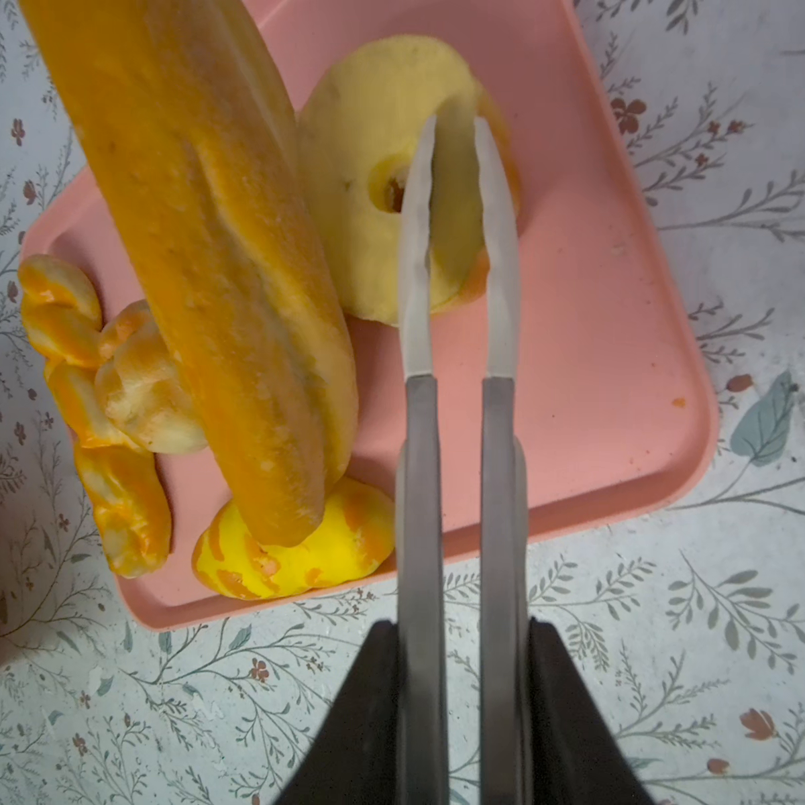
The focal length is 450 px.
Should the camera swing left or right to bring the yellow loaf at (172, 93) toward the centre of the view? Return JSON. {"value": "left"}
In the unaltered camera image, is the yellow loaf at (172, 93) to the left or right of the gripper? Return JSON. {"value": "left"}
